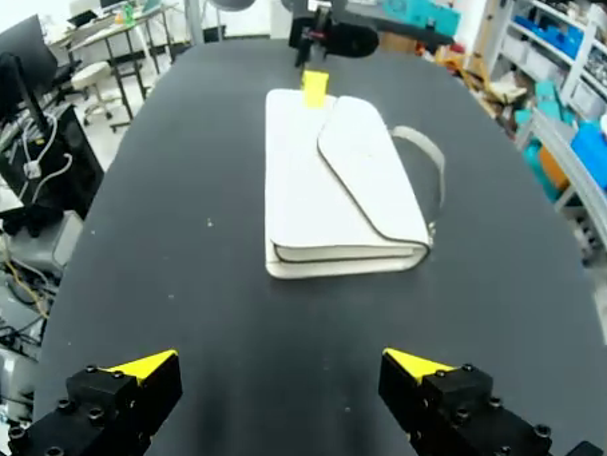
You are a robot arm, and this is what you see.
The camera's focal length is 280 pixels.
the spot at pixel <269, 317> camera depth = 21.3 cm
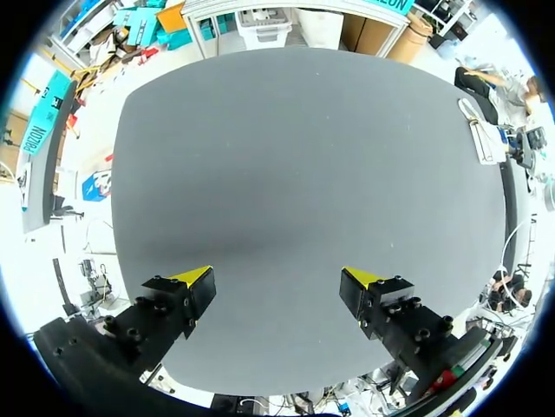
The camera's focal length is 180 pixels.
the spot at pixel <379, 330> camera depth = 5.7 cm
